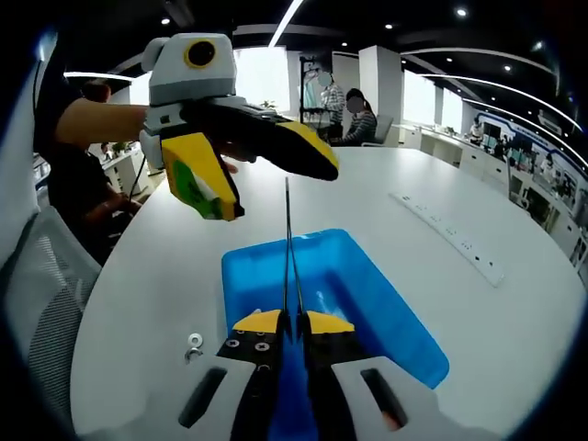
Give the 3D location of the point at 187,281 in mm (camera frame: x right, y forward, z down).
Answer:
(-128, 199, 68)

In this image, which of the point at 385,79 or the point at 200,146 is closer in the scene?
the point at 200,146

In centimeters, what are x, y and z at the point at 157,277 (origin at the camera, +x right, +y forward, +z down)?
(-17.8, 19.9, 6.9)

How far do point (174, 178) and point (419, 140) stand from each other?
123.02 inches

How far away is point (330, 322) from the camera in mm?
91

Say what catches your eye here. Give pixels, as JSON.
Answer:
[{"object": "tweezers", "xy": [288, 249]}]

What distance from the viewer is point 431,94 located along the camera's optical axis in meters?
3.414

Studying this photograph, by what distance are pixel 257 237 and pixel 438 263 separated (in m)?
0.255

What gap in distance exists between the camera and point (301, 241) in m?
0.183

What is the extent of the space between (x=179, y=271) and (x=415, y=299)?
11.05 inches

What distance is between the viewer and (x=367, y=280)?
153 mm

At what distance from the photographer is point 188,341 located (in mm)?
137

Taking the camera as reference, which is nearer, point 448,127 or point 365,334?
point 365,334

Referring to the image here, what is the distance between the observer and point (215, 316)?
0.164 metres

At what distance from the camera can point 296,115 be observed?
3715mm

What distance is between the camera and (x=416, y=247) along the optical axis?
0.236 metres

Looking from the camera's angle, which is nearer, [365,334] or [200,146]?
[200,146]

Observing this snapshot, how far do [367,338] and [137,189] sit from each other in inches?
140.03
